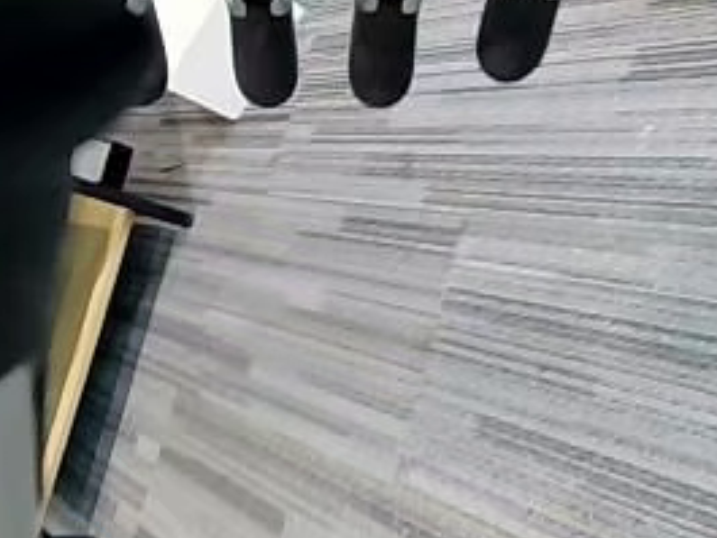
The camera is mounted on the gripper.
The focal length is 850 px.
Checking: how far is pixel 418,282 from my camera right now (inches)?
Somewhere near 36.5 in.
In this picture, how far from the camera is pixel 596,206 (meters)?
Depth: 0.800 m.
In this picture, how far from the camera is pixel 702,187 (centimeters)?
The depth is 73.8 cm.
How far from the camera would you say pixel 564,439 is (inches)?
It's about 30.0 in away.
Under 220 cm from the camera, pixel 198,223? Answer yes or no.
yes
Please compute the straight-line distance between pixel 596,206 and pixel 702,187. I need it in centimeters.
The distance is about 9.0 cm.
